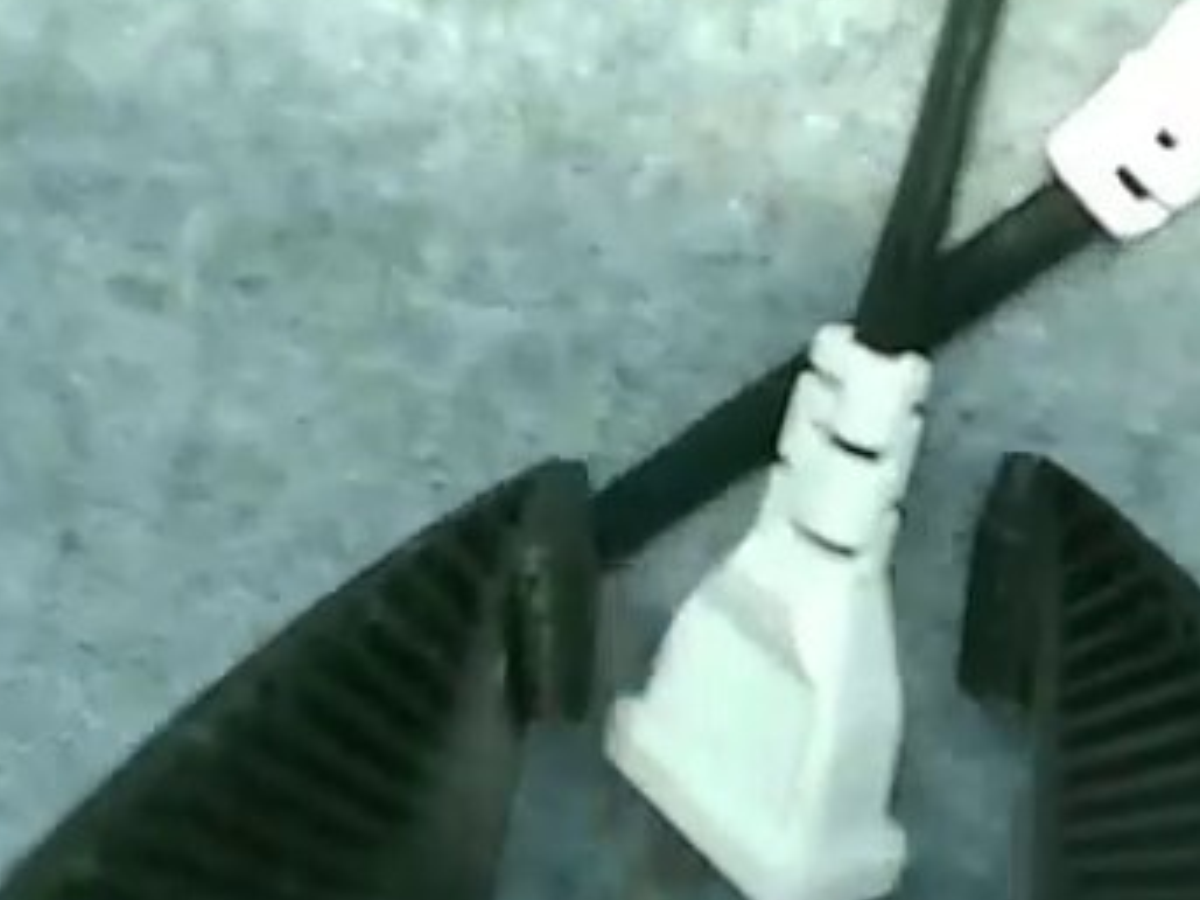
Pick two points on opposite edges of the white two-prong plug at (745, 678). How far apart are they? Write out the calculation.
Actual span: about 1.8 cm
Opposite edges: (652, 674), (900, 686)
Apparent span = sqrt((900 - 652)^2 + (686 - 674)^2) = 248 px
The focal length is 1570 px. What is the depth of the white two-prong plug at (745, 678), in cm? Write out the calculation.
Depth = focal length * actual span / apparent span = 1570 * 1.8 / 248 = 11.4 cm
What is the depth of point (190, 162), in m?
0.119
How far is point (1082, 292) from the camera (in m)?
0.116
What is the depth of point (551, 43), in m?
0.114
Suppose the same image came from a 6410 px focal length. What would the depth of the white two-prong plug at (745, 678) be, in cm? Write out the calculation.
Depth = focal length * actual span / apparent span = 6410 * 1.8 / 248 = 46.5 cm
